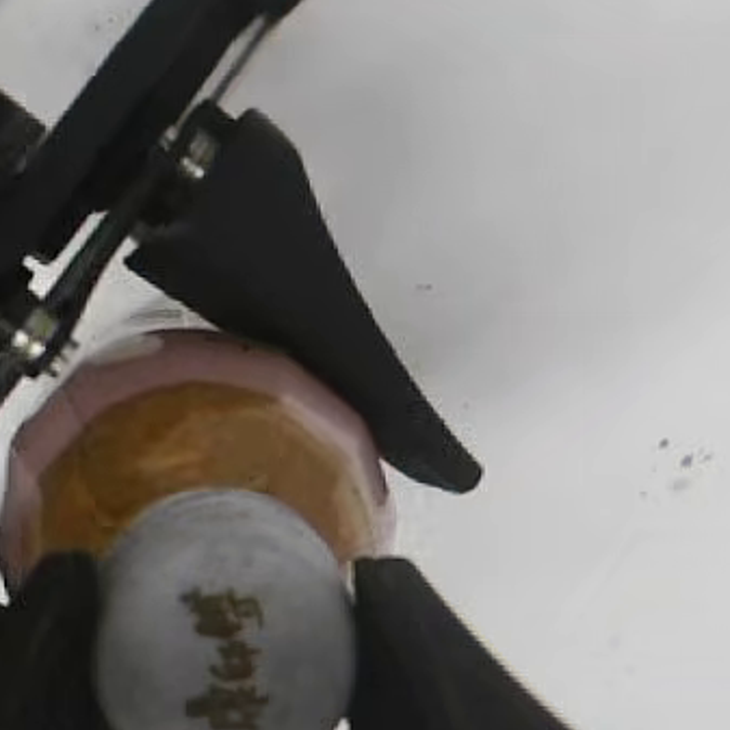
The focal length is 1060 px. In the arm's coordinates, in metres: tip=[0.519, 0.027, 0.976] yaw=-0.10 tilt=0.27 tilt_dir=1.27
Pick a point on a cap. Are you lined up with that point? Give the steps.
Cap: pixel (224, 635)
Spot straight below the gripper: (229, 640)
Offset right in the picture ≈ -0.002 m
Offset up in the picture ≈ 0.006 m
Picture right, in the arm's axes = (cos(yaw), sin(yaw)) = (cos(-0.10), sin(-0.10)) = (0.995, -0.100)
Picture up, in the arm's axes = (-sin(yaw), cos(yaw)) = (0.100, 0.995)
Move = offset right × picture right + offset up × picture up = -0.002 × (0.995, -0.100) + 0.006 × (0.100, 0.995) = (-0.001, 0.006) m
New position = tip + move = (0.519, 0.027) + (-0.001, 0.006) = (0.518, 0.033) m
Distance to move = √((-0.001)² + 0.006²) = 0.006 m
Lined up (within 0.02 m)? 0.006 < 0.02, so yes
